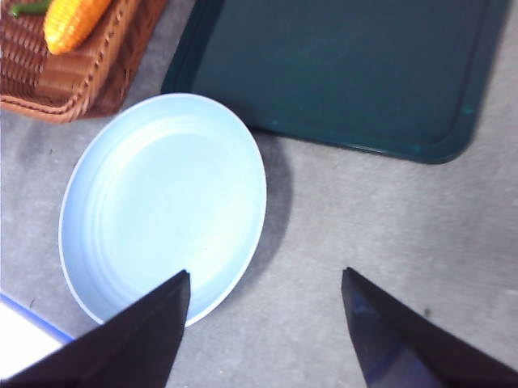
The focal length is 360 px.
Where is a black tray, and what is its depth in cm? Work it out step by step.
Pixel: (348, 73)
Edge pixels: (163, 82), (488, 82)
Apparent size = 488 − 163 = 325 px
Physical size ≈ 27.1 cm
Depth = focal length × physical size / apparent size = 360 × 27.1 / 325 = 30.0 cm
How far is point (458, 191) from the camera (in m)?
0.236
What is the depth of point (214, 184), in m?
0.308
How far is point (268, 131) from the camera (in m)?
0.297
